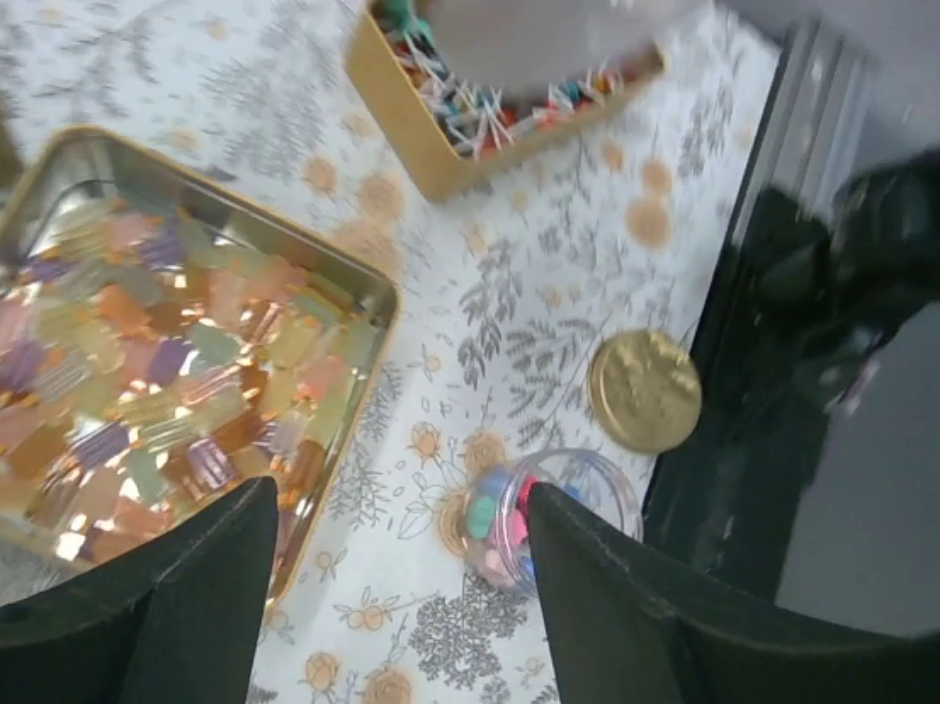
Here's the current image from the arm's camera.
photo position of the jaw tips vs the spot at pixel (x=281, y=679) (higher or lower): Higher.
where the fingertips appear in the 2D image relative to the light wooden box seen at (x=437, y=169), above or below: Below.
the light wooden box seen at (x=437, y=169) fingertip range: 30 centimetres.
